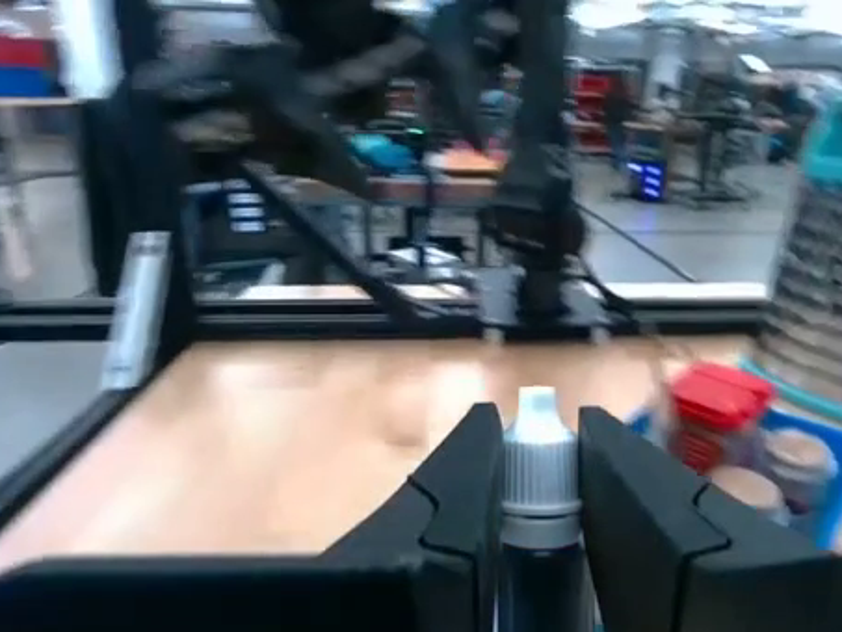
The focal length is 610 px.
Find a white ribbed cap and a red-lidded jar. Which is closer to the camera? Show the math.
White ribbed cap: at (539, 486), depth ~ 9.4 cm
Red-lidded jar: at (722, 398), depth ~ 31.1 cm
Comparison: 9.4 < 31.1
Answer: white ribbed cap
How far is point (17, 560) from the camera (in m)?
0.315
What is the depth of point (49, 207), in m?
3.848
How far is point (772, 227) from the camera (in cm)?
494.5
